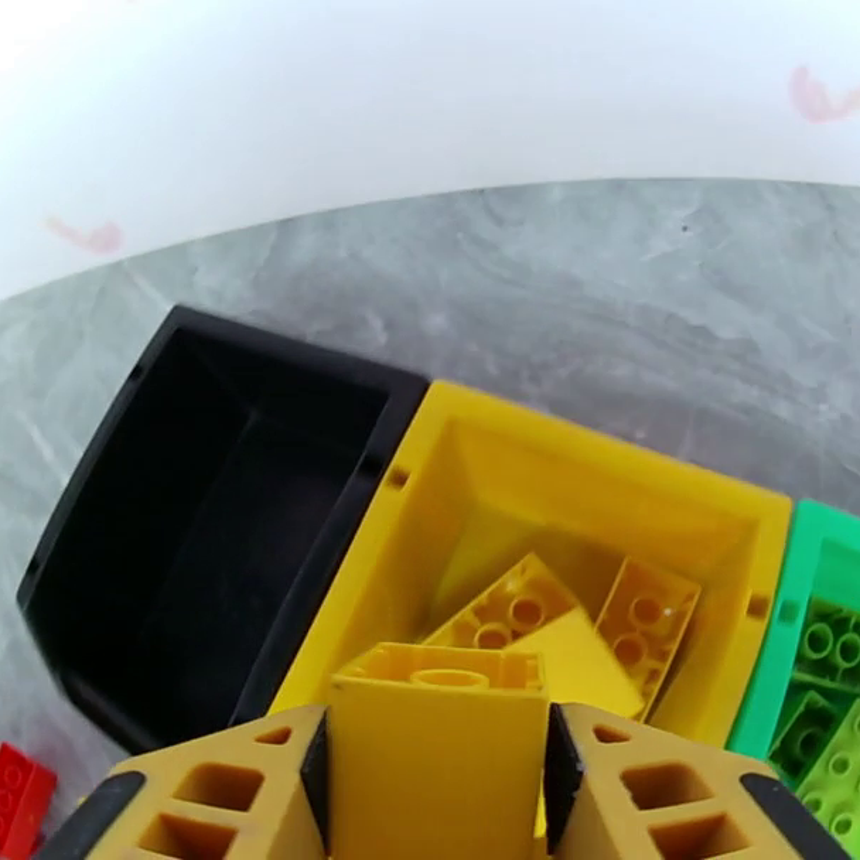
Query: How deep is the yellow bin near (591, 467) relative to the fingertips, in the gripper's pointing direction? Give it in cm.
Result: It's 9.2 centimetres.
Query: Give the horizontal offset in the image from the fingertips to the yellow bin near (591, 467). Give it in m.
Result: That's 0.044 metres to the right.
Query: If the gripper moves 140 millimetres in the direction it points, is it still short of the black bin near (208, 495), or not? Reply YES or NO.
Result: YES
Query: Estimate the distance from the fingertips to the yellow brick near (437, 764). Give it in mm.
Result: roughly 17 millimetres
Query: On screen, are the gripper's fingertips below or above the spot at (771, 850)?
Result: The gripper's fingertips appear above the spot at (771, 850) in the picture.
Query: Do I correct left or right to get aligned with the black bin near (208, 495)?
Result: Hmm, left.
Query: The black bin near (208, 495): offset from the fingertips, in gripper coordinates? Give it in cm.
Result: The gripper should go 11.1 centimetres to the left, 6.6 centimetres down and 17.0 centimetres forward.
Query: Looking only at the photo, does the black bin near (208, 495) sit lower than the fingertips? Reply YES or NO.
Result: NO.
